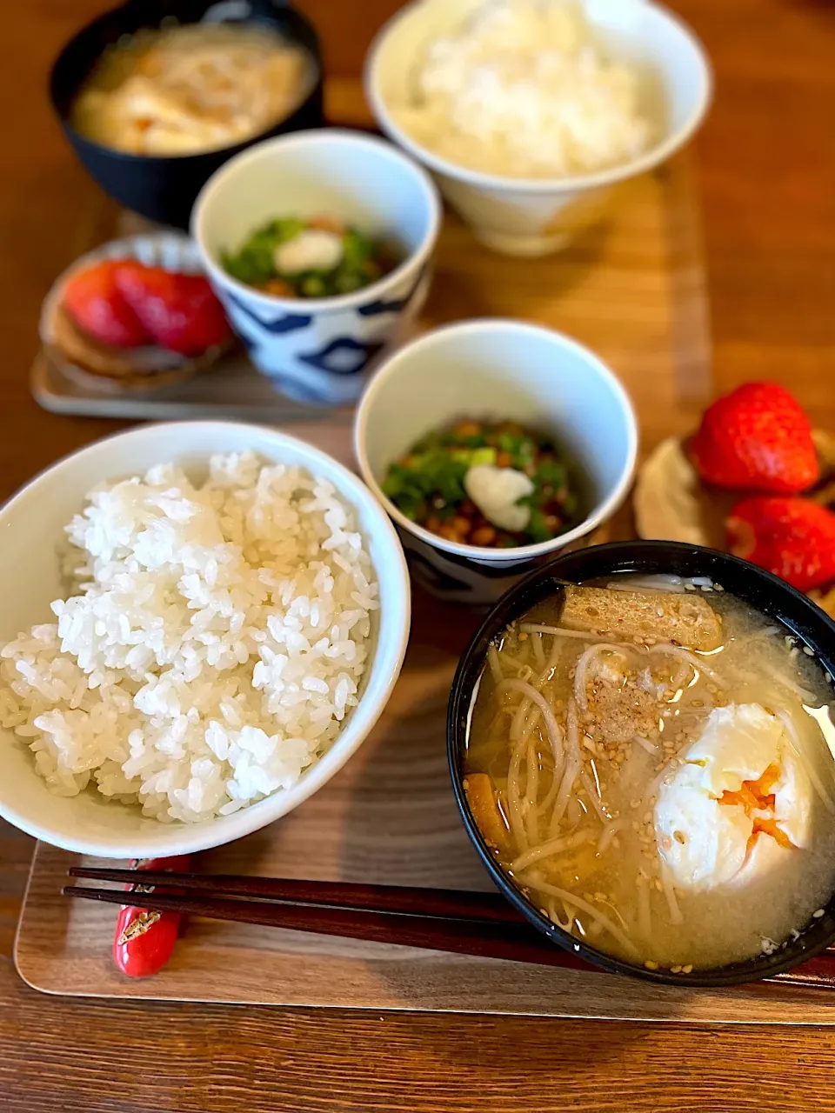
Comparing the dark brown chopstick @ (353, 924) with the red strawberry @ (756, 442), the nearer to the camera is the dark brown chopstick.
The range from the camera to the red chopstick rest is 35.5 cm.
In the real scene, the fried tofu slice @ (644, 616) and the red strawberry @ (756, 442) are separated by 8.3 cm, point to point.
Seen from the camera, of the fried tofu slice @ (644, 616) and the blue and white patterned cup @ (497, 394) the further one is the blue and white patterned cup.
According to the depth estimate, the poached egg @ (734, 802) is 33.2 cm from the camera.
